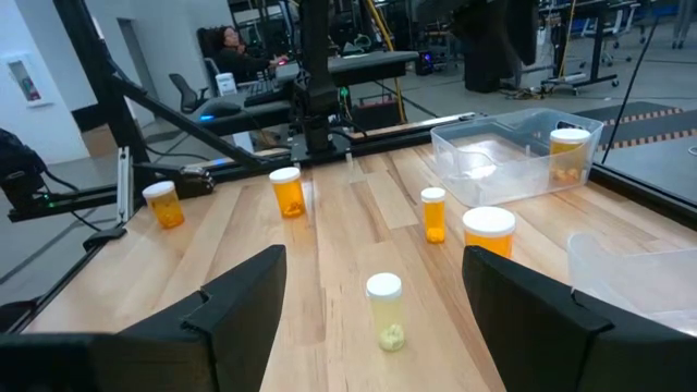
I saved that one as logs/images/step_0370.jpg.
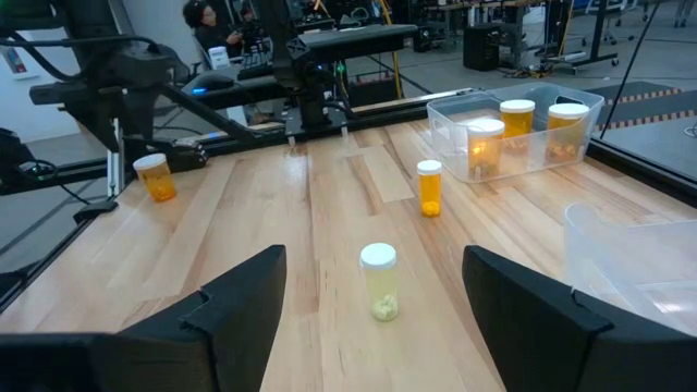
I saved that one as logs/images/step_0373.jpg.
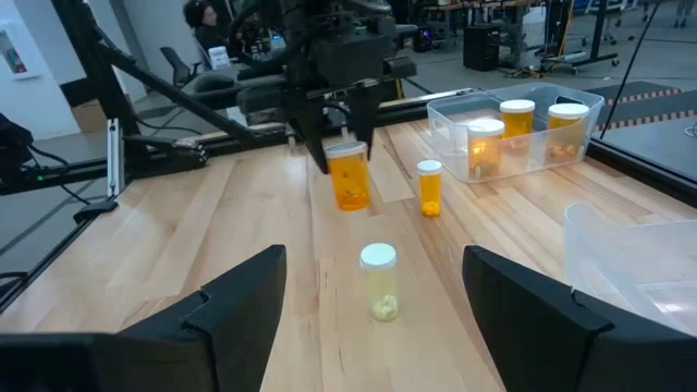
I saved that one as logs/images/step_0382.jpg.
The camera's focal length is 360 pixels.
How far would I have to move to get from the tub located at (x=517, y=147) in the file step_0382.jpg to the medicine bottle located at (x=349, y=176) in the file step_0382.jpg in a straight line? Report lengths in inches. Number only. 9.1
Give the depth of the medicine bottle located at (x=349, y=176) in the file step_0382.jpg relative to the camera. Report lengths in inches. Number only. 14.8
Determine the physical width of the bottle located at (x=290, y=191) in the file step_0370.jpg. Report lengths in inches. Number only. 1.6
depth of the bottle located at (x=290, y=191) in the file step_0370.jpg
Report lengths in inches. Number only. 20.9
